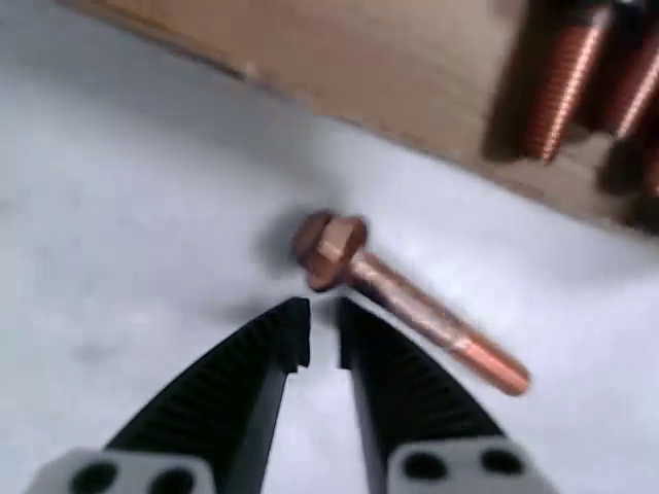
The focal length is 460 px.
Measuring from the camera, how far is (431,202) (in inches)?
4.23

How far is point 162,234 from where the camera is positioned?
105 millimetres

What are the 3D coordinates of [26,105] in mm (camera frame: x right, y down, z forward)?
(-63, -29, 96)

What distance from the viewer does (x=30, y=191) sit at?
10.1 centimetres

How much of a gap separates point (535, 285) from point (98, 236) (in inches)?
4.10

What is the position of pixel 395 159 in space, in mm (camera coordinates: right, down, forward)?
(15, -20, 104)

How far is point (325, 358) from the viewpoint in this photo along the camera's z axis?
0.12m

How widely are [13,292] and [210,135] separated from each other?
59 mm

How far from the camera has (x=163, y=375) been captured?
11.6 cm

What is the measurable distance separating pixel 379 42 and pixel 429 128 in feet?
0.07

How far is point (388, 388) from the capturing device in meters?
0.10

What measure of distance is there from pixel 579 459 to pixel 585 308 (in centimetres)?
4.8

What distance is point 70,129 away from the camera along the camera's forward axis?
9.8 centimetres

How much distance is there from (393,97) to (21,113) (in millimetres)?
78

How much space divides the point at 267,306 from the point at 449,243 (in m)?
0.05

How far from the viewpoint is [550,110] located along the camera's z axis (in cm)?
10.1

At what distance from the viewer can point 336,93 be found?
10.1 cm

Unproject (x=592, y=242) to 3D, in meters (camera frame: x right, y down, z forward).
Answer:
(0.064, -0.001, 0.114)
